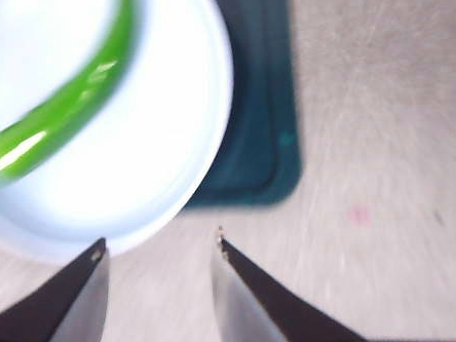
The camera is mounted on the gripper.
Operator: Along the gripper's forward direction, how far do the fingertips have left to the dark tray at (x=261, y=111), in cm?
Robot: Estimated 14.4 cm.
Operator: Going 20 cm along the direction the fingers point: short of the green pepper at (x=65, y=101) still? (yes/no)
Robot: no
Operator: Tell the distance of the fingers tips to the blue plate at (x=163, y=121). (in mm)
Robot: Approximately 157 mm.
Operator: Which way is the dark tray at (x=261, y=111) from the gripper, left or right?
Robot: I'm going with right.
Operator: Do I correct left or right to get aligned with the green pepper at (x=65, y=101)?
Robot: Left, judging by the image.
